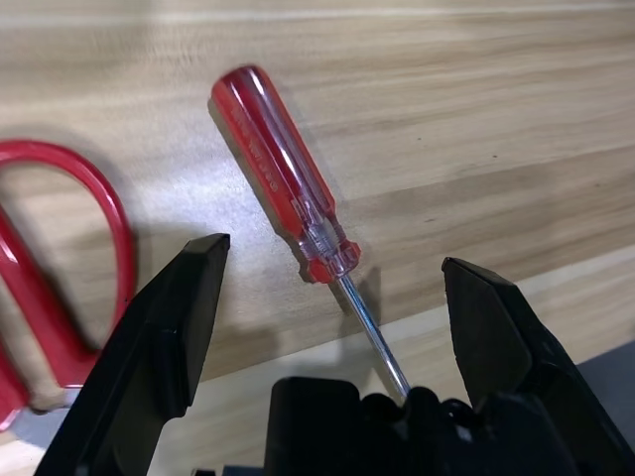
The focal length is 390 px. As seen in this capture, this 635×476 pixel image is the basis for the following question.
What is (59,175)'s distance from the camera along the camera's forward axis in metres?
0.143

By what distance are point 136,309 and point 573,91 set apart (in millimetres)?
248

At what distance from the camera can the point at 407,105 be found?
18.5 cm

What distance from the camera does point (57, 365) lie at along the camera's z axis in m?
0.138

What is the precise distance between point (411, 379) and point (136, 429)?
0.138 meters

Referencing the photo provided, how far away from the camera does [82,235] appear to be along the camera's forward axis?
145 millimetres

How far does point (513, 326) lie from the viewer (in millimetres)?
85

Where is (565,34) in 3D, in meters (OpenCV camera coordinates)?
(0.140, -0.115, 0.215)

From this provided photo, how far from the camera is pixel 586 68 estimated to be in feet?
0.720

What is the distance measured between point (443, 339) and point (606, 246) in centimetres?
12.2

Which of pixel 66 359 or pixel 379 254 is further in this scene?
pixel 379 254

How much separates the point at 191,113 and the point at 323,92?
58 millimetres

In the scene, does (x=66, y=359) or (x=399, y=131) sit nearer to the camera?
(x=66, y=359)

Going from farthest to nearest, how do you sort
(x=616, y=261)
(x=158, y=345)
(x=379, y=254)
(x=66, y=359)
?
(x=616, y=261) > (x=379, y=254) > (x=66, y=359) > (x=158, y=345)

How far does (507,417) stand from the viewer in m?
0.062

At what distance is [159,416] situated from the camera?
0.277 feet

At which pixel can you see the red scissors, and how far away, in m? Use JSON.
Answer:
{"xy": [60, 269], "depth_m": 0.143}

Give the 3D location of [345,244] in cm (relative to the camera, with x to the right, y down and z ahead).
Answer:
(1.3, 0.1, 15.2)
